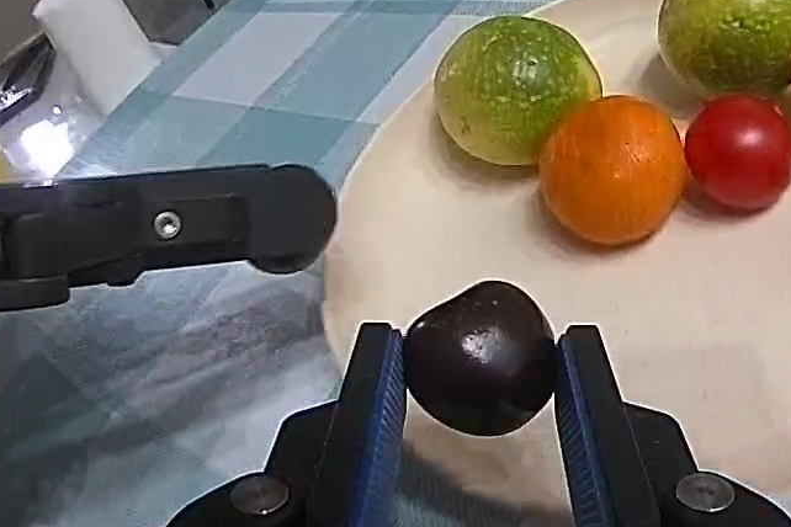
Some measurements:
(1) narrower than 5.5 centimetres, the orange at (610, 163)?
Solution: Yes.
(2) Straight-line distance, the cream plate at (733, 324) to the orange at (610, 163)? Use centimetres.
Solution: Roughly 5.2 centimetres.
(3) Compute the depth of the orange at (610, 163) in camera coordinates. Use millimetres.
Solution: About 193 millimetres.
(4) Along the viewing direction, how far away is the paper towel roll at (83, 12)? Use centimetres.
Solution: Its depth is about 55.7 centimetres.
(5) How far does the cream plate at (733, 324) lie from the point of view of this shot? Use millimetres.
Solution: The depth is 180 millimetres.
